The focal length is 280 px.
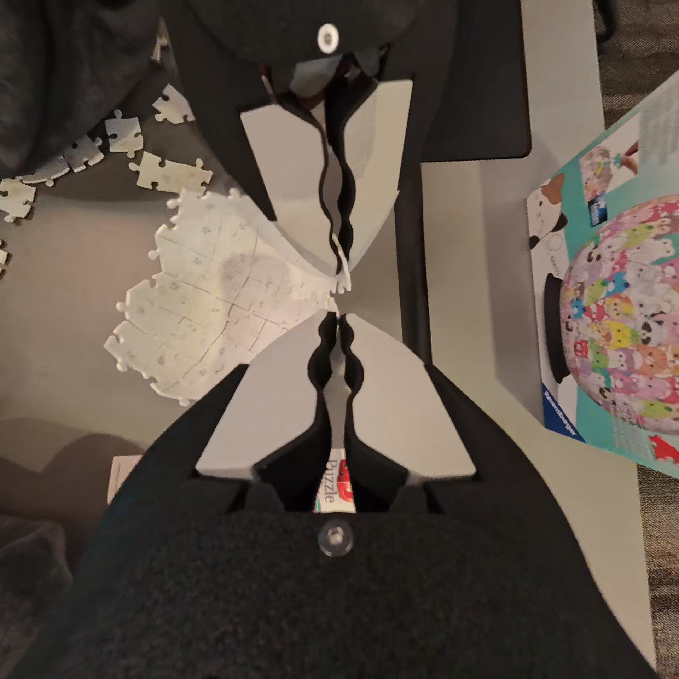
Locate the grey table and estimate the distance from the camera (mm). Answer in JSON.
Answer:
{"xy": [66, 294], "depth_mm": 231}

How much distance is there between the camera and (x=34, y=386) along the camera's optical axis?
0.747 feet

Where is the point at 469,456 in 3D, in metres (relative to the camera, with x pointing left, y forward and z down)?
(-0.031, 0.067, 0.027)

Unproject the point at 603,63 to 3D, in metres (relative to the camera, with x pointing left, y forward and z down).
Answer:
(-0.884, 0.953, -0.922)

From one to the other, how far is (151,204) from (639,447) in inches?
14.61

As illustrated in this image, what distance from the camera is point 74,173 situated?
0.773 ft

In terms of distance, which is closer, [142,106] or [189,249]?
[189,249]

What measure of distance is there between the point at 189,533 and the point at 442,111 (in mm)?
318

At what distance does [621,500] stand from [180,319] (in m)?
0.362

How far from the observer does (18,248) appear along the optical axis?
233 mm

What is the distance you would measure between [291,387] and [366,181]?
3.80 inches

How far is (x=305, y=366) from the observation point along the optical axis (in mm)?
93

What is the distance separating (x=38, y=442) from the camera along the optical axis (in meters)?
0.226

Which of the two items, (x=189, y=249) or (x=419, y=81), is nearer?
(x=419, y=81)

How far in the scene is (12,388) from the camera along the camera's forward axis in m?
0.227

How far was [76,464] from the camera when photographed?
0.225 meters

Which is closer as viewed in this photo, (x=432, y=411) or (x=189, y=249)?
(x=432, y=411)

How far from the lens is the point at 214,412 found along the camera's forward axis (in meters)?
0.076
